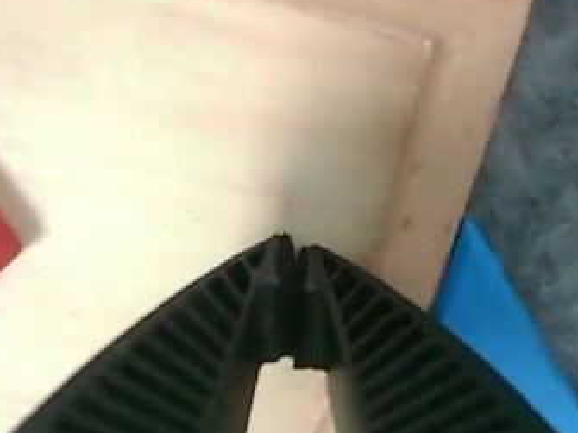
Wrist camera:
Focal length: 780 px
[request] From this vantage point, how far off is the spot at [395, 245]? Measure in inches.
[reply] ~4.4 inches
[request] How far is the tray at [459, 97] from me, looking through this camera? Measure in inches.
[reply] ~4.1 inches
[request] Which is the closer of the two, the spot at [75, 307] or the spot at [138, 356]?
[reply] The spot at [138, 356]
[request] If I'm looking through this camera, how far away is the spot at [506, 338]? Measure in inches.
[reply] ~4.6 inches
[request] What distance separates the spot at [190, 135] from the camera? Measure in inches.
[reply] ~4.6 inches
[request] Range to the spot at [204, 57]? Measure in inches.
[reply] ~4.4 inches
